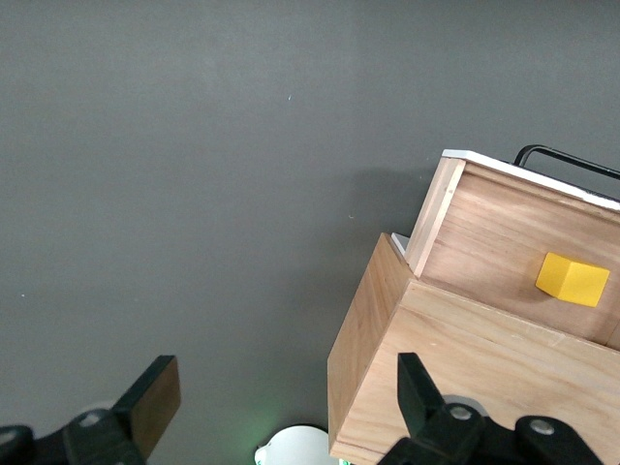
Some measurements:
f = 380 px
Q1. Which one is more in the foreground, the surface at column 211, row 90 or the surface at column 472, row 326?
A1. surface at column 472, row 326

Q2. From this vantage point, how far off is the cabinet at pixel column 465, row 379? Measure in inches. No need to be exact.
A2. 17

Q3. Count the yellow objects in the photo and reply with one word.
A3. One

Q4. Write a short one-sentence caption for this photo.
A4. A yellow block sits in an open wooden drawer above a plain grey surface, with dark gripper fingers in the foreground.

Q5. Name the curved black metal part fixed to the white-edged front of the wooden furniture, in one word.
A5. Handle

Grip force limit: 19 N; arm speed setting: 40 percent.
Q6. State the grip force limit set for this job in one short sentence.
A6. The grip force limit is 19 N.

